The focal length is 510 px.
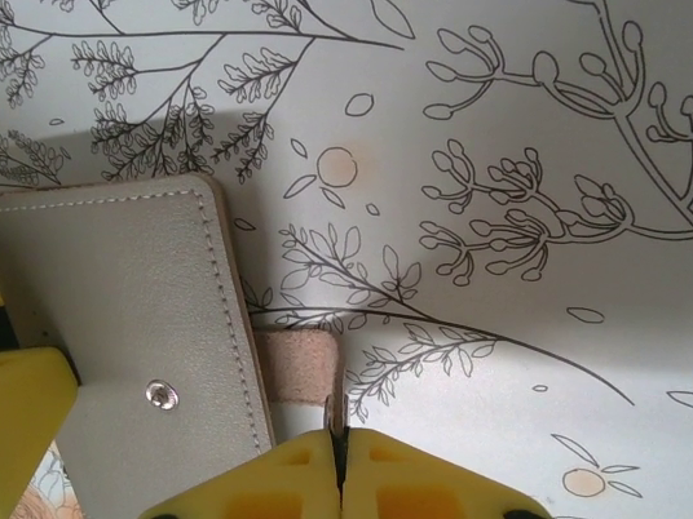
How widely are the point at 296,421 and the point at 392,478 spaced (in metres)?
0.07

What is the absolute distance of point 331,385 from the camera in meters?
0.13

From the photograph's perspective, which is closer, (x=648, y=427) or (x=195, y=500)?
(x=195, y=500)

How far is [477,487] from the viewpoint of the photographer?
2.70 inches

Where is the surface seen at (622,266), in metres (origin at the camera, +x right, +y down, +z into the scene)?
(0.052, 0.001, 0.096)

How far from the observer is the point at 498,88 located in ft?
0.31

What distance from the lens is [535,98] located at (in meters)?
0.09

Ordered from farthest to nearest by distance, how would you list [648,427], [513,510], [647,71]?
[648,427] → [647,71] → [513,510]

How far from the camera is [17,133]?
0.440 feet

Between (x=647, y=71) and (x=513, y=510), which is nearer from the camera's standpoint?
(x=513, y=510)

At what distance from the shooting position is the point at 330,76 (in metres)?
0.10

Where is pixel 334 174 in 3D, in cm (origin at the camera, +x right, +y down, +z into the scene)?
(-0.3, -1.8, 10.9)

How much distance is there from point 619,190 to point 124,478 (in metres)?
0.15

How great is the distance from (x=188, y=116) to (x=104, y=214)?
30 millimetres

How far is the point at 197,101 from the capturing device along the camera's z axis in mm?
114

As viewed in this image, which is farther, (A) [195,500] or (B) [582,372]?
(B) [582,372]

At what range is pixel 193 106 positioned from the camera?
0.11 meters

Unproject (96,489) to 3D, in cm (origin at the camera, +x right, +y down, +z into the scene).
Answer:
(-7.7, 7.1, 15.1)

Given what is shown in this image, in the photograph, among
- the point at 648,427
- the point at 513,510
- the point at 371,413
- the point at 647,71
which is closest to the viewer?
the point at 513,510

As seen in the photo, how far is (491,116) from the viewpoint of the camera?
9.5cm

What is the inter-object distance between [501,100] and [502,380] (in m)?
0.06

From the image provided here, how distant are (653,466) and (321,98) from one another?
105 millimetres

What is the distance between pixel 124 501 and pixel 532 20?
0.16 m
